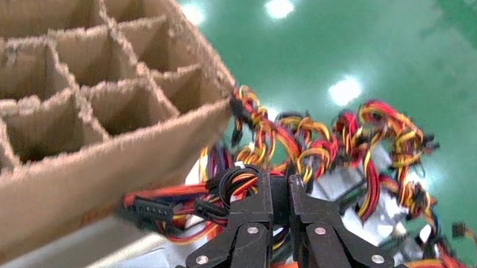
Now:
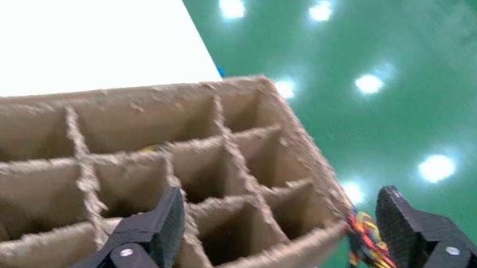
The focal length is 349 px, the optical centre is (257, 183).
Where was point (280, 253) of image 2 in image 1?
[171, 122]
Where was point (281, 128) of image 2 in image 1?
[168, 19]
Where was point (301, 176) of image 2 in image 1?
[190, 63]
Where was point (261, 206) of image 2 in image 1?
[152, 88]
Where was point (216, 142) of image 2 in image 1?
[101, 31]
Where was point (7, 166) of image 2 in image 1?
out of view
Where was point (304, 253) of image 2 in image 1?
[193, 123]
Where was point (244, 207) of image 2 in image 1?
[138, 91]
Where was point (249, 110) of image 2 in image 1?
[135, 3]
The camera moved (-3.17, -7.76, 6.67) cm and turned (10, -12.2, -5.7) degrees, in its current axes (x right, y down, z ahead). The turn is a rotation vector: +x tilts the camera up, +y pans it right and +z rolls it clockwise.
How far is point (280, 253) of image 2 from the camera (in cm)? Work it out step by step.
Match in image 1: (171, 122)
Lens distortion: small
With the camera's turn undone = (171, 122) rotated by (-10, 12.2, 5.7) degrees = (251, 180)
Parallax in y = 180 - 253 = -73 px
Pixels from centre = 180 - 183 = -3 px
Depth = (focal length × move down - pixels from centre × move ahead) / parallax = (349 × (-7.76) - (-3) × 6.67) / (-73) = (-2708.24 - (-20.01)) / (-73) = -2688.23 / (-73) = 36.8 cm
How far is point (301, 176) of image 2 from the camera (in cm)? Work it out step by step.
Match in image 1: (190, 63)
Lens distortion: small
With the camera's turn undone = (190, 63) rotated by (-10, 12.2, 5.7) degrees = (275, 127)
Parallax in y = 127 - 176 = -49 px
Pixels from centre = 127 - 183 = -56 px
Depth = (focal length × move down - pixels from centre × move ahead) / parallax = (349 × (-7.76) - (-56) × 6.67) / (-49) = (-2708.24 - (-373.52)) / (-49) = -2334.72 / (-49) = 47.6 cm
